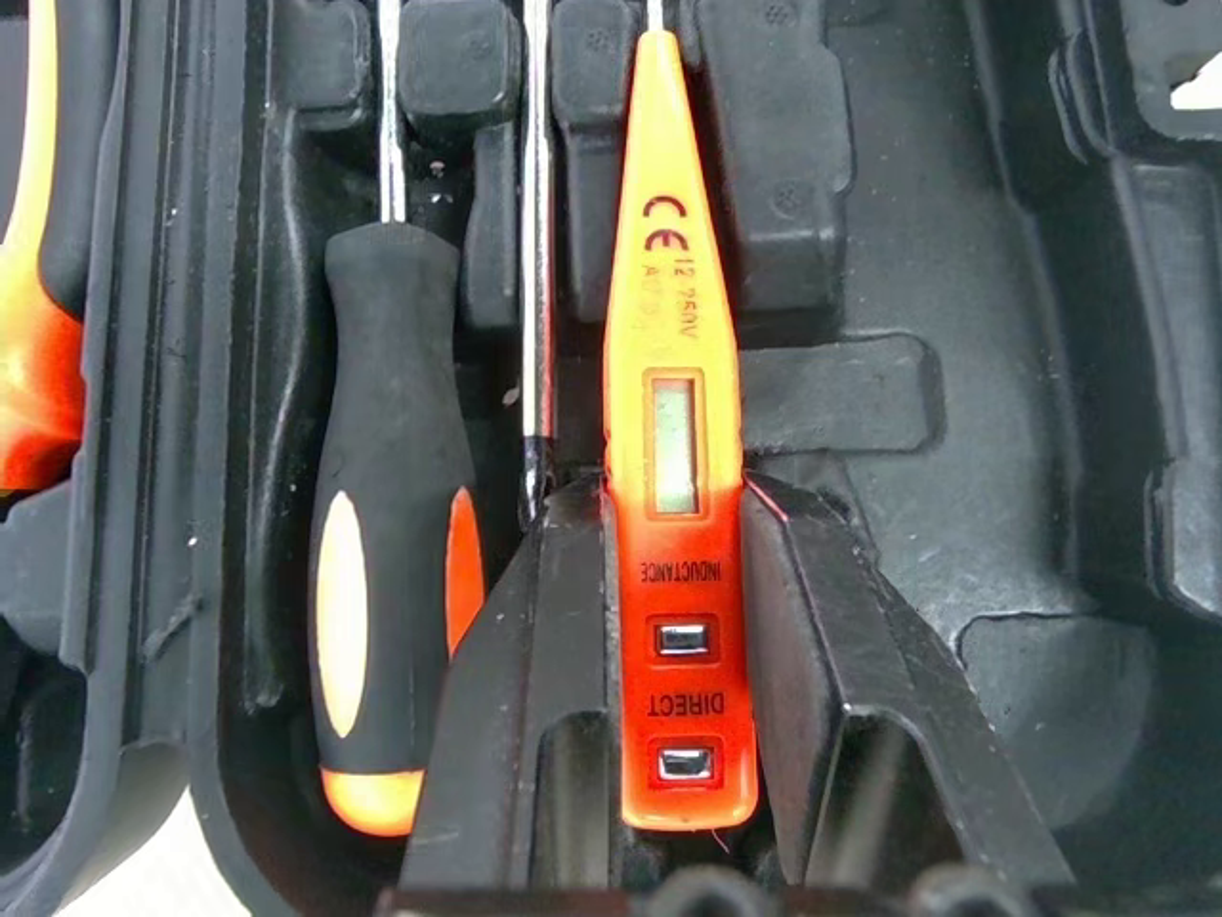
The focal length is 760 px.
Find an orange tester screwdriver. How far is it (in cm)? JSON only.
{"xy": [674, 440], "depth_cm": 9.2}
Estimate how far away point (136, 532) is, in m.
0.095
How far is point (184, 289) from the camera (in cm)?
10.0
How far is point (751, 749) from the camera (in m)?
0.090
